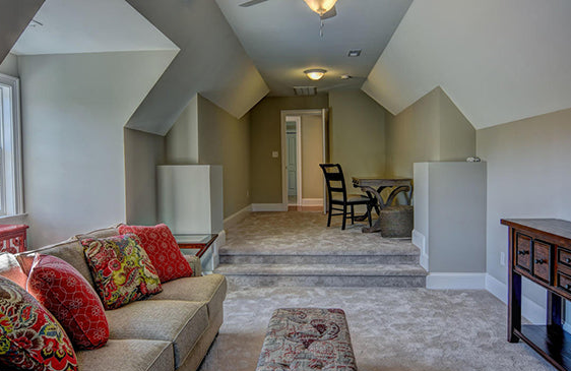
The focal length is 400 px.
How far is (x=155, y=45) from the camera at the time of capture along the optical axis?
3459mm

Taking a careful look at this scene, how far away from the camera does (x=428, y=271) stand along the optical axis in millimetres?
4240

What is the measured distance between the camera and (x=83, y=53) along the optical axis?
3.61 m

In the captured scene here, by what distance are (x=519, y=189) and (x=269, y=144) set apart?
5.62 m

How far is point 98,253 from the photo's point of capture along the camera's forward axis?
230cm

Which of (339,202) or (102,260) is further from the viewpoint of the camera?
(339,202)

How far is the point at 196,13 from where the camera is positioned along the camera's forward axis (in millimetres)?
3386

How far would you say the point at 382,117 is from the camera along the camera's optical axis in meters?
7.69

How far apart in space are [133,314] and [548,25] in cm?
290

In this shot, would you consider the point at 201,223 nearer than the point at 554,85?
No

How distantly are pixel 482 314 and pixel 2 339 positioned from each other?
11.3ft

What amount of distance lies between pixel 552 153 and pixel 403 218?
229cm

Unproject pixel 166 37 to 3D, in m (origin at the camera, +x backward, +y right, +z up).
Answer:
(-3.25, -0.97, 1.21)

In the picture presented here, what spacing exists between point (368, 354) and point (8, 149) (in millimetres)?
3537

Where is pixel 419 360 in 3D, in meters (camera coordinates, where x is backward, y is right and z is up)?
(-2.65, 0.88, -1.15)

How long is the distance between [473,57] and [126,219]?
11.3ft

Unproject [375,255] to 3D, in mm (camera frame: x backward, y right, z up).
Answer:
(-4596, 1032, -803)

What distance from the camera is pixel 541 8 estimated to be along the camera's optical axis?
2.30 m

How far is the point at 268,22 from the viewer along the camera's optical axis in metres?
4.01

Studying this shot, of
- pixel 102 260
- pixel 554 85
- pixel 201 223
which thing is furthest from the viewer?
pixel 201 223

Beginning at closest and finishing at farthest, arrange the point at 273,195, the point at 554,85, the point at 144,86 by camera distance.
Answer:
the point at 554,85 < the point at 144,86 < the point at 273,195

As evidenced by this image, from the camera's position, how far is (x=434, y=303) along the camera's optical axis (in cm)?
378

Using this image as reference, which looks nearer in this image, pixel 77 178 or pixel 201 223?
pixel 77 178
